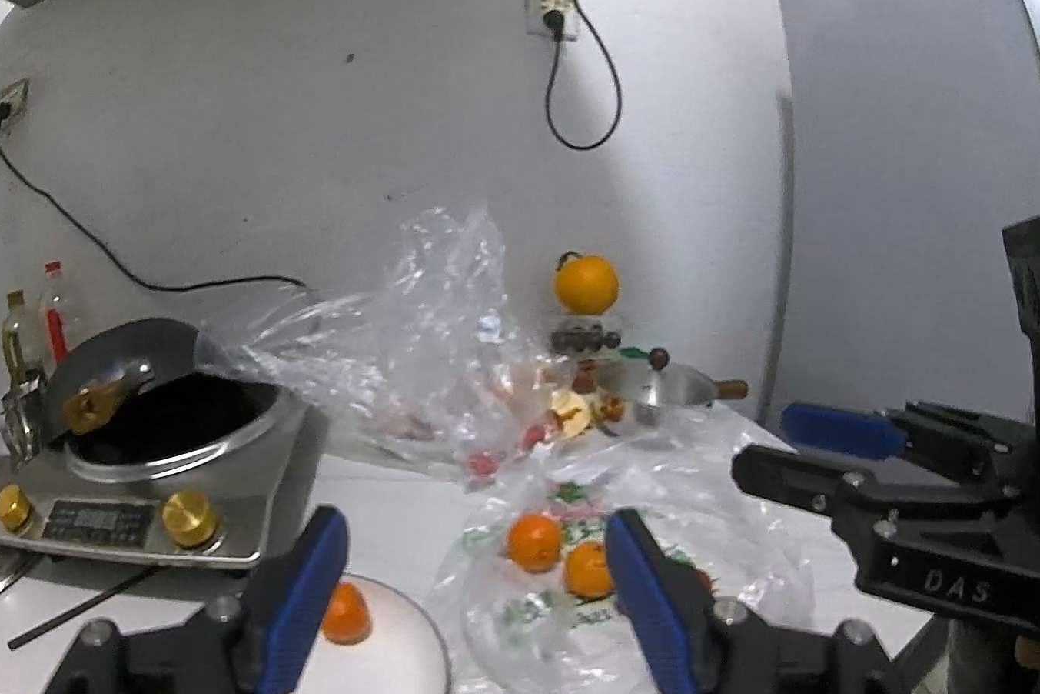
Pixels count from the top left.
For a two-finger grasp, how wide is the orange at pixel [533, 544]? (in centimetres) approximately 4.3cm
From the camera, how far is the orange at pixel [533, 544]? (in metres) approximately 0.349m
